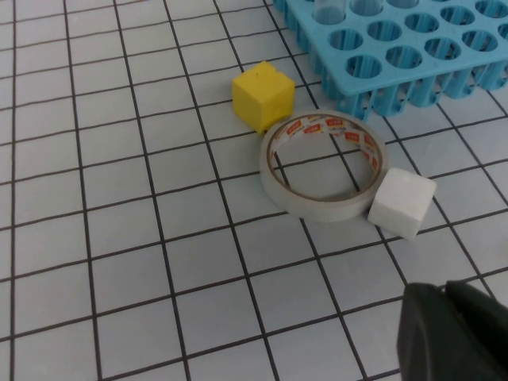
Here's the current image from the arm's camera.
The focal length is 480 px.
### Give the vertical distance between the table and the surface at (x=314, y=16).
Its height is 0.055 metres.

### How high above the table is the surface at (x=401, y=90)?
It's 0.025 metres up.

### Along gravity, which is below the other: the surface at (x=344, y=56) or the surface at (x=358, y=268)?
The surface at (x=358, y=268) is lower.

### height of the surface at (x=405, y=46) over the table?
It's 0.052 metres up.

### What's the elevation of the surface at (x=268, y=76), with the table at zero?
It's 0.038 metres up.

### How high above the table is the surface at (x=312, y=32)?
It's 0.052 metres up.

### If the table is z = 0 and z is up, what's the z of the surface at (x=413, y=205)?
It's 0.028 metres up.

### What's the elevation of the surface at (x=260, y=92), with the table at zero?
It's 0.039 metres up.

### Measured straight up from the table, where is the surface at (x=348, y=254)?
It's 0.000 metres up.

